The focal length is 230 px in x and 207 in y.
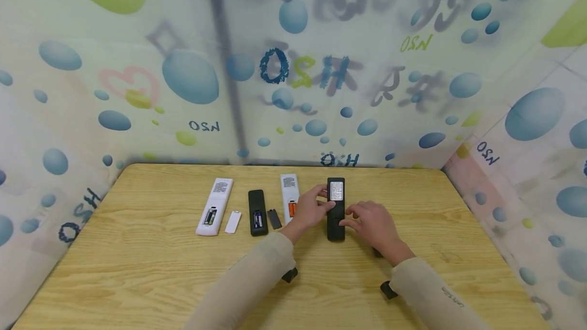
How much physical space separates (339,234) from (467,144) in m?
0.488

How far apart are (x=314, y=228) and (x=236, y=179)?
0.887 ft

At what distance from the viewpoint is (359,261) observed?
519mm

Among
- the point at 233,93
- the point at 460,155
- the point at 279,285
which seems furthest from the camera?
the point at 460,155

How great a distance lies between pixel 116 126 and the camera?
1.959 ft

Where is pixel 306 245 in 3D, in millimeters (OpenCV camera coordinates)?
(31, 211, 539)

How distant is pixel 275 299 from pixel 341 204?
0.857ft

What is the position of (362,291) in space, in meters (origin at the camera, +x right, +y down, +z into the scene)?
(0.142, 0.291, 0.471)

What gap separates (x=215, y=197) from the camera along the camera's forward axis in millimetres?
599

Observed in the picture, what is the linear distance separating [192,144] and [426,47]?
0.637 m

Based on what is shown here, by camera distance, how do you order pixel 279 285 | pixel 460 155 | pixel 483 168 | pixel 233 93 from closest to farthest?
1. pixel 279 285
2. pixel 233 93
3. pixel 483 168
4. pixel 460 155

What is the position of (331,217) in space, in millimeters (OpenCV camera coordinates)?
(90, 140, 546)

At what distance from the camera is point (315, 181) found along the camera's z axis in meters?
0.680

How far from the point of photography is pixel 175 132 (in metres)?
0.622

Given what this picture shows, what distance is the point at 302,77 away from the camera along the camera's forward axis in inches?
20.37

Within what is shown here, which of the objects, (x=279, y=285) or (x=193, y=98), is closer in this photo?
(x=279, y=285)

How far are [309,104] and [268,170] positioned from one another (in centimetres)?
25.2

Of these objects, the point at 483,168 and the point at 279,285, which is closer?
the point at 279,285

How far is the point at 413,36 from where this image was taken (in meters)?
0.462

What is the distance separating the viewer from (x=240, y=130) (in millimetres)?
618

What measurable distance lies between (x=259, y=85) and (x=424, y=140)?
18.56 inches

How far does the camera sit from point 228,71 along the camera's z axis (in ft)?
1.596
